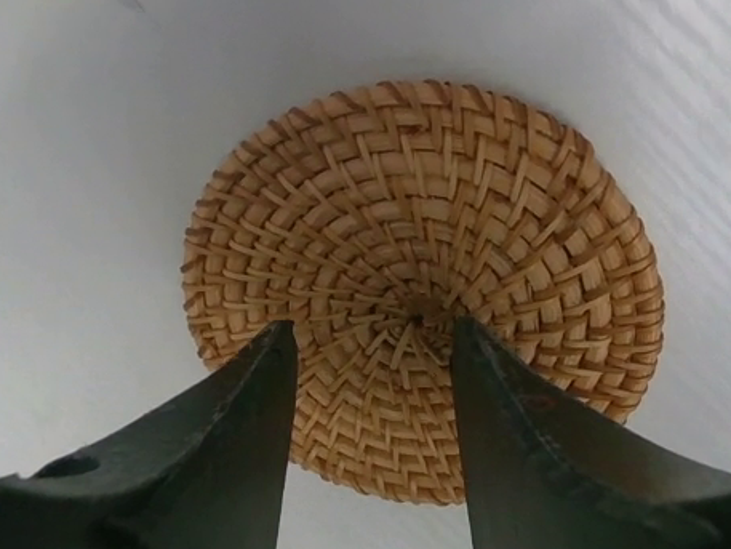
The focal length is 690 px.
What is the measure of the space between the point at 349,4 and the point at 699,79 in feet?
0.22

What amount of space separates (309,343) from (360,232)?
33 millimetres

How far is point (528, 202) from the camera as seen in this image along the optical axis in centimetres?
13.5

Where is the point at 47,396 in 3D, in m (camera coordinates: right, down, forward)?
(-0.090, 0.034, 0.199)

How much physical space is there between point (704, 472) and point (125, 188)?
0.14 meters

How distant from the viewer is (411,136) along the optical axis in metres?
0.13

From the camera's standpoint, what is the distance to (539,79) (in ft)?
0.43

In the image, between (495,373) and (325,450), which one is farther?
(325,450)

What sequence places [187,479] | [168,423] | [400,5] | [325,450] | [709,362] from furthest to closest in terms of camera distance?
[325,450] → [709,362] → [400,5] → [168,423] → [187,479]

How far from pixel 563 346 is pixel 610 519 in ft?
0.35

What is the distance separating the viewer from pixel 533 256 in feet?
0.46

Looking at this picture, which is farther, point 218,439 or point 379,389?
point 379,389

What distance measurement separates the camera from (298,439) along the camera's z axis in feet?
0.57

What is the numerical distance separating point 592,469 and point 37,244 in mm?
150

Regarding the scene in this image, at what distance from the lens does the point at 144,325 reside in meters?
0.18

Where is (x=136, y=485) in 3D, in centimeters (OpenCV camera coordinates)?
(-2.1, 1.9, 6.3)

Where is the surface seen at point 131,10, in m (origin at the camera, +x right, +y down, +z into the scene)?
(-0.048, -0.055, 0.141)

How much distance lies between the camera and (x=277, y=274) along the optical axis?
154mm

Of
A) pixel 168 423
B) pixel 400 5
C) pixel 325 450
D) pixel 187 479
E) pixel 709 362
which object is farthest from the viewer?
pixel 325 450

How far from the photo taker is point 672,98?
128 millimetres

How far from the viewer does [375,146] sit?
5.28 inches

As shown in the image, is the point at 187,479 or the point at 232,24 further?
the point at 232,24

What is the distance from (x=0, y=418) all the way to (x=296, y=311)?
0.11 meters
